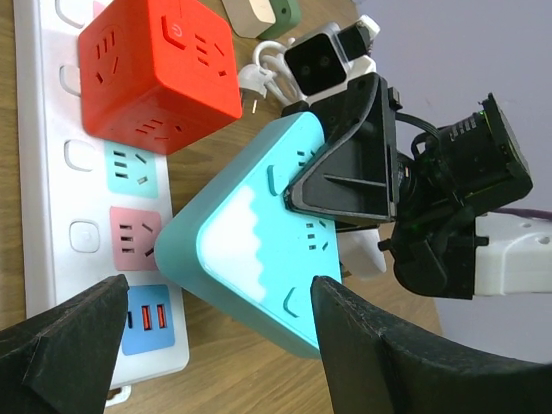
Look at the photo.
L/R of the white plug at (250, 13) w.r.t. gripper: Right
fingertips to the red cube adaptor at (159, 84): 8.8 centimeters
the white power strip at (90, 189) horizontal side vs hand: Left
